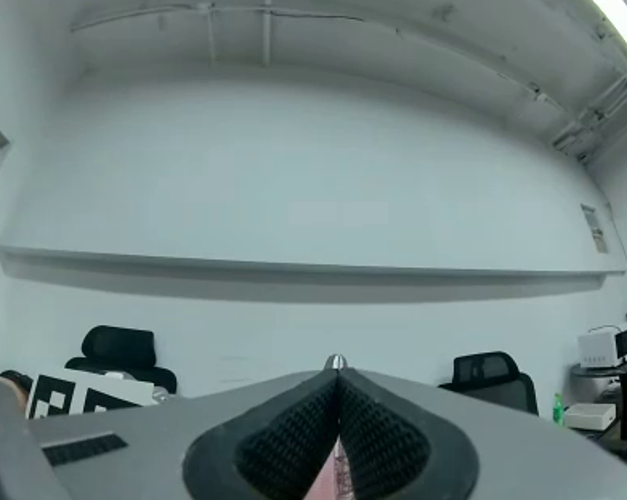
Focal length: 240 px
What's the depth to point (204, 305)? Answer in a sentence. The camera's distance to point (204, 305) comes out to 3.7ft.
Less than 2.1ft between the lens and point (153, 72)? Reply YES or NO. NO
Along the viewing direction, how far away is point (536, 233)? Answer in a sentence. Point (536, 233) appears at a camera distance of 4.7ft.
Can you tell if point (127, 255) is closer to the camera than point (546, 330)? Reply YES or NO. YES
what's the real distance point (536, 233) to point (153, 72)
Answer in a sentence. The real-world distance between point (536, 233) and point (153, 72) is approximately 10.6ft.
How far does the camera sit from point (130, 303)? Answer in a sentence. Point (130, 303) has a depth from the camera of 3.5ft.
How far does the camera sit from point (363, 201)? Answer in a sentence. The camera's distance to point (363, 201) comes out to 4.2ft.
